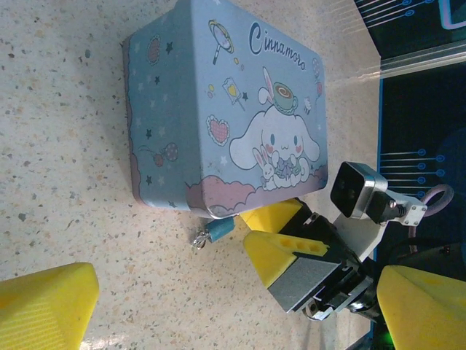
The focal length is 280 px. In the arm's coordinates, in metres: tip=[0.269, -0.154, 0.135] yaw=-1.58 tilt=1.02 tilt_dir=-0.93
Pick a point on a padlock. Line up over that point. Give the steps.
Padlock: pixel (218, 229)
Going straight down, the gripper lands at: (75, 238)
Offset right in the picture ~ 0.116 m
Offset up in the picture ~ -0.004 m
Picture right, in the arm's axes = (cos(yaw), sin(yaw)) = (cos(-1.58), sin(-1.58)) = (-0.009, -1.000)
Picture up, in the arm's axes = (-sin(yaw), cos(yaw)) = (1.000, -0.009)
Move = offset right * picture right + offset up * picture up = 0.116 * (-0.009, -1.000) + (-0.004) * (1.000, -0.009) = (-0.005, -0.116) m
New position = tip + move = (0.269, -0.154) + (-0.005, -0.116) = (0.264, -0.270) m
Distance to move = sqrt((-0.005)**2 + (-0.116)**2) = 0.116 m
Lined up before the move (within 0.02 m)? 0.116 >= 0.02, so no
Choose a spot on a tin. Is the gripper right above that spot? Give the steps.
Tin: pixel (218, 109)
Going straight down, the gripper lands at: (75, 238)
Offset right in the picture ~ 0.043 m
Offset up in the picture ~ 0.075 m
Picture right, in the arm's axes = (cos(yaw), sin(yaw)) = (cos(-1.58), sin(-1.58)) = (-0.009, -1.000)
Picture up, in the arm's axes = (-sin(yaw), cos(yaw)) = (1.000, -0.009)
Move = offset right * picture right + offset up * picture up = 0.043 * (-0.009, -1.000) + 0.075 * (1.000, -0.009) = (0.075, -0.044) m
New position = tip + move = (0.269, -0.154) + (0.075, -0.044) = (0.344, -0.198) m
Distance to move = sqrt(0.075**2 + (-0.044)**2) = 0.087 m
Lined up (within 0.02 m)? 0.087 >= 0.02, so no
